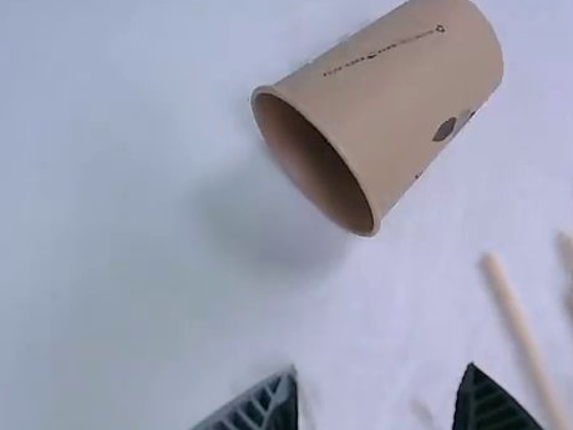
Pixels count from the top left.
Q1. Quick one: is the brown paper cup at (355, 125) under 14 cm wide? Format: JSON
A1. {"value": true}

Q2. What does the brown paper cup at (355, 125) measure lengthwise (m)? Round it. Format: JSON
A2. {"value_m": 0.10}

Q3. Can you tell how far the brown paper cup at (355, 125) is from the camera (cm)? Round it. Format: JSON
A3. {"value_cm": 20}

